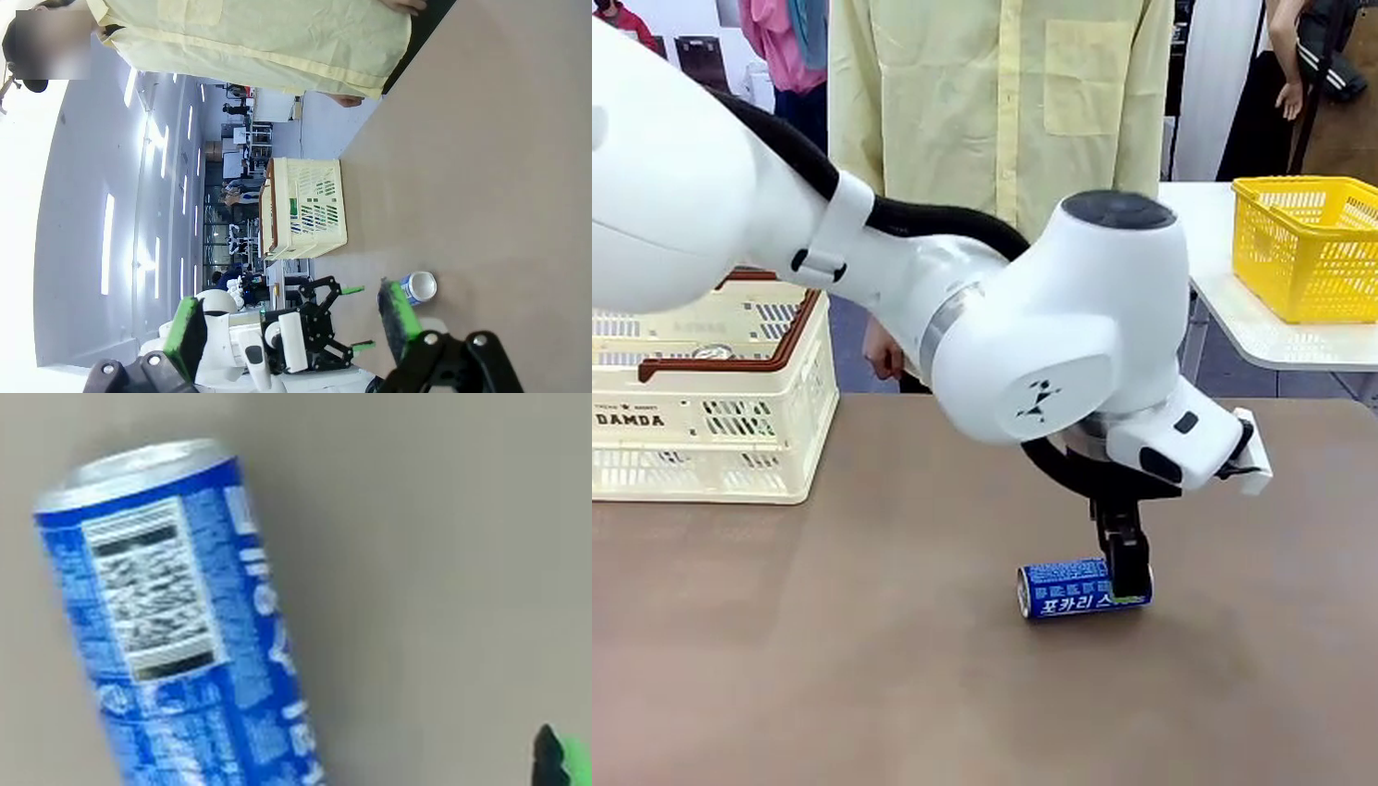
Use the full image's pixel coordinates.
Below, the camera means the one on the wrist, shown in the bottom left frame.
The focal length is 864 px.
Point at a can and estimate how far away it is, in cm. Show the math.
Location: (190, 679)
Opposite edges: (105, 733), (296, 669)
Size in pixels = √((296 − 105)² + (733 − 669)²) = 201 px
Physical size ≈ 5.1 cm
Depth = focal length × physical size / size in pixels = 864 × 5.1 / 201 = 21.9 cm
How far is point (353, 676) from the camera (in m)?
0.25
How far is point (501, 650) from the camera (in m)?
0.25
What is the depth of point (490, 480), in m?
0.23
